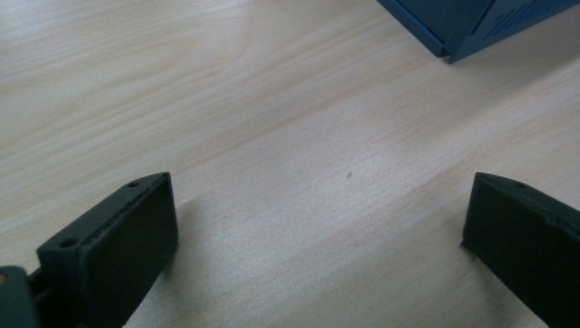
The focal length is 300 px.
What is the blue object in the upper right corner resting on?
A pale wood-grain surface

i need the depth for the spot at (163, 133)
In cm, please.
12.3 centimetres or so.

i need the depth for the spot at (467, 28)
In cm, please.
Somewhere near 12.1 centimetres.

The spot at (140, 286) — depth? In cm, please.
Estimated at 6.8 centimetres.

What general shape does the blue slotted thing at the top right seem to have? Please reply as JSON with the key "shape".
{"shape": "boxy"}

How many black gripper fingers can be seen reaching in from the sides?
There are two black gripper fingers.

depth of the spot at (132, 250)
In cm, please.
I'd say 6.5 centimetres.

